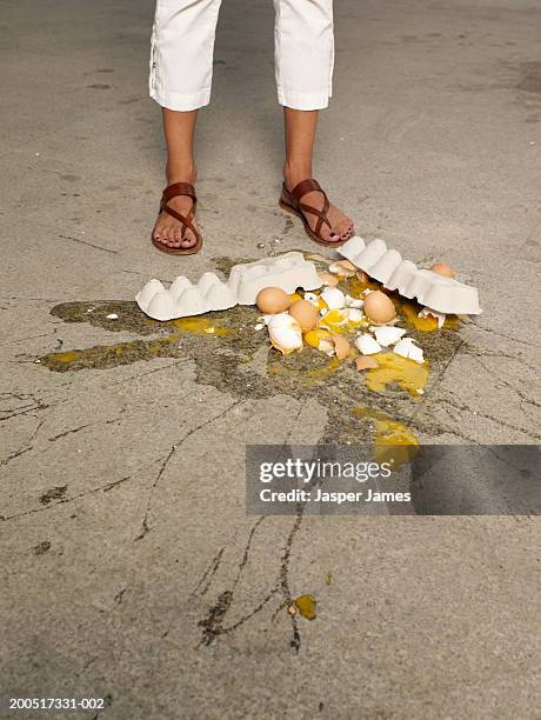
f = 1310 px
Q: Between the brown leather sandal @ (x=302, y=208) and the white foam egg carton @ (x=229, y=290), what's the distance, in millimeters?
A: 355
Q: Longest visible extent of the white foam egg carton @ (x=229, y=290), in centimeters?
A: 29.1
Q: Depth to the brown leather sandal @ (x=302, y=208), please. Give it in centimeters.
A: 243.8
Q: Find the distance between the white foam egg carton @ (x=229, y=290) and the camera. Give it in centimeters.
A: 215.2
